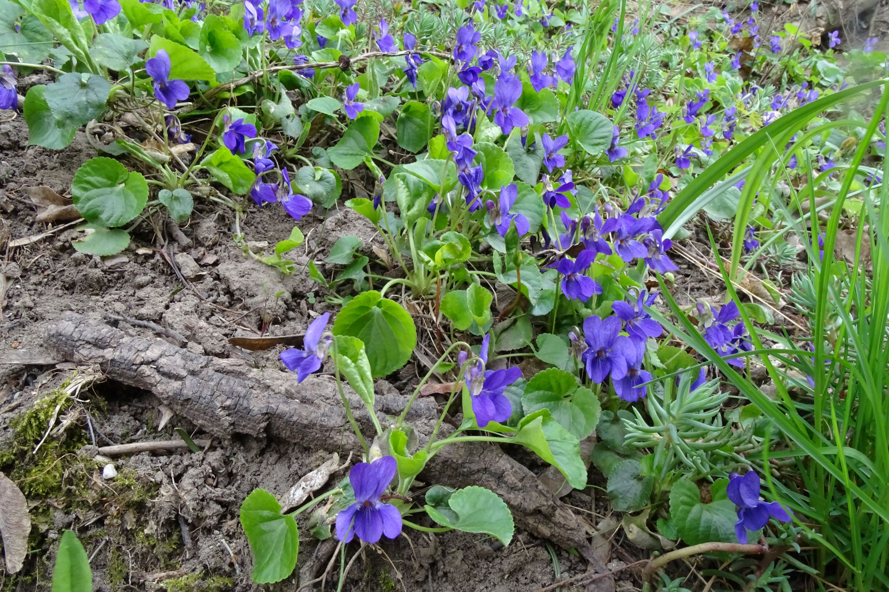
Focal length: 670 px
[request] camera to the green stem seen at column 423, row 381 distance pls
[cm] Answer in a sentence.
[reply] The green stem seen at column 423, row 381 has a depth from the camera of 19.3 centimetres.
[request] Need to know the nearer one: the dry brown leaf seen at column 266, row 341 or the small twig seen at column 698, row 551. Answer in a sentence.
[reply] Of the dry brown leaf seen at column 266, row 341 and the small twig seen at column 698, row 551, the one in front from the camera's view is the small twig.
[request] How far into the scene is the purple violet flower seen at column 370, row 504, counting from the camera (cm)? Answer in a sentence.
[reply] From the viewpoint of this photo, the purple violet flower seen at column 370, row 504 is 17.1 centimetres away.
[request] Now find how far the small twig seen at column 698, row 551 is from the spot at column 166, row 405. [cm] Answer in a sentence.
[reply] Measured in 3D, the distance from the spot at column 166, row 405 to the small twig seen at column 698, row 551 is 17.0 centimetres.
